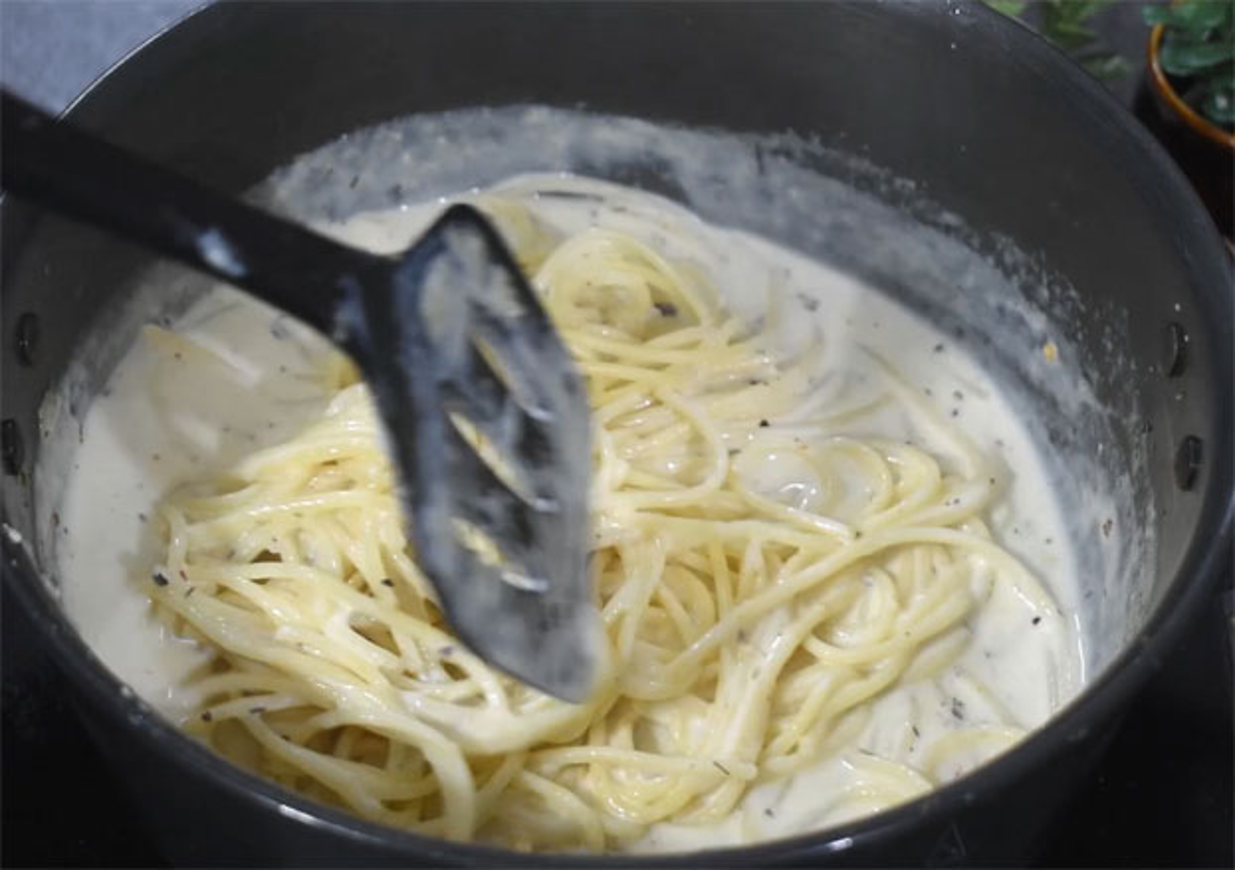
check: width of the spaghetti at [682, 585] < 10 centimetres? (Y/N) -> N.
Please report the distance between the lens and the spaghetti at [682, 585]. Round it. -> 0.53 metres.
